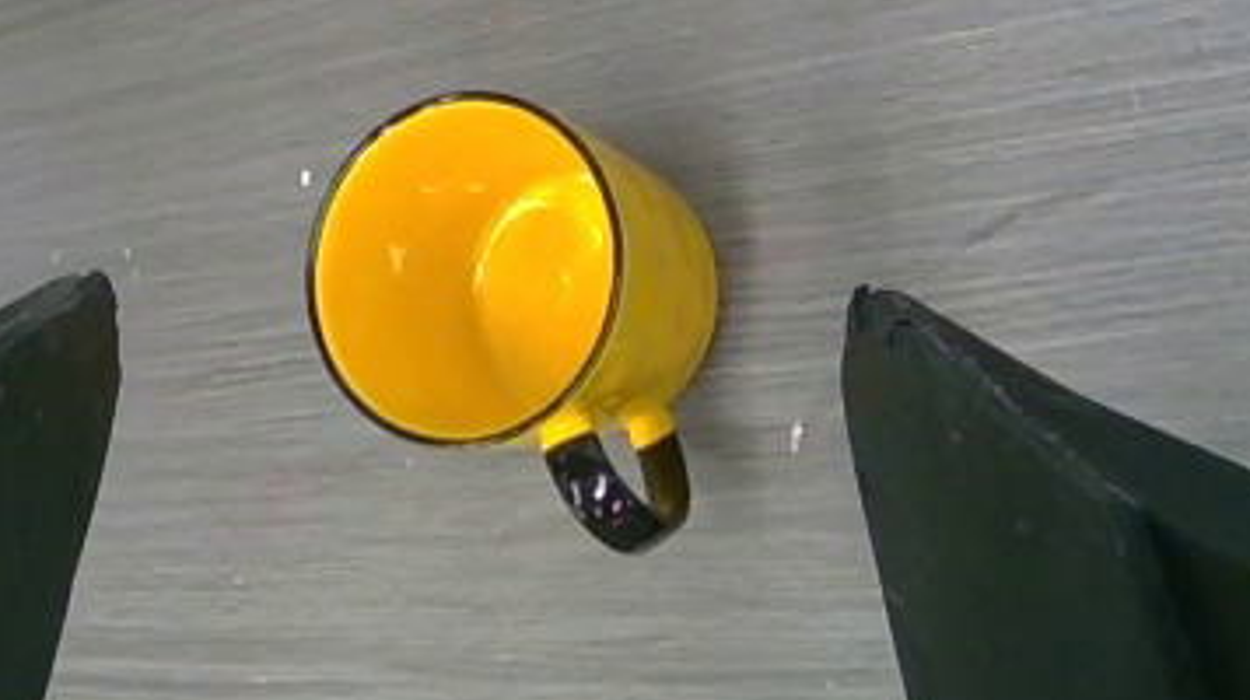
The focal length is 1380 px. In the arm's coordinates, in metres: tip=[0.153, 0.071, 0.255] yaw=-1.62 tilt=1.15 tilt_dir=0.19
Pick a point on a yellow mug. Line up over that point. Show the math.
Yellow mug: pixel (509, 285)
Where the gripper would land: (926, 407)
Error right in the image ≈ -0.116 m
Error up in the image ≈ 0.036 m
Image right, in the arm's axes = (cos(yaw), sin(yaw)) = (cos(-1.62), sin(-1.62)) = (-0.049, -0.999)
Image up, in the arm's axes = (-sin(yaw), cos(yaw)) = (0.999, -0.049)
Move = error right * image right + error up * image up = -0.116 * (-0.049, -0.999) + 0.036 * (0.999, -0.049) = (0.042, 0.114) m
New position = tip + move = (0.153, 0.071) + (0.042, 0.114) = (0.195, 0.185) m
Length of the move = sqrt(0.042^2 + 0.114^2) = 0.121 m
Already lined up (within 0.02 m)? 0.121 >= 0.02, so no
